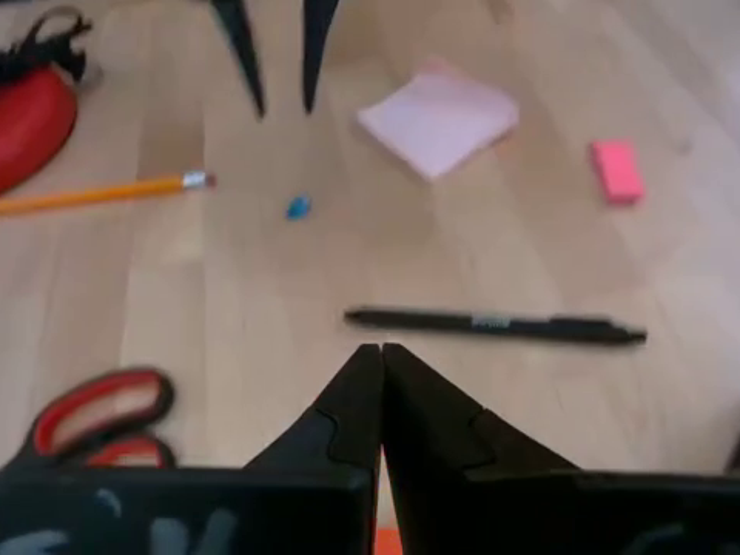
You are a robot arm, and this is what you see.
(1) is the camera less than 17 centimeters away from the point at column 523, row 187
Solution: no
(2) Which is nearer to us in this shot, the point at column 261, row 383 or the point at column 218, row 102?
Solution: the point at column 261, row 383
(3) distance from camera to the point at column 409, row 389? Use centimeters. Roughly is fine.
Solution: about 8 centimeters
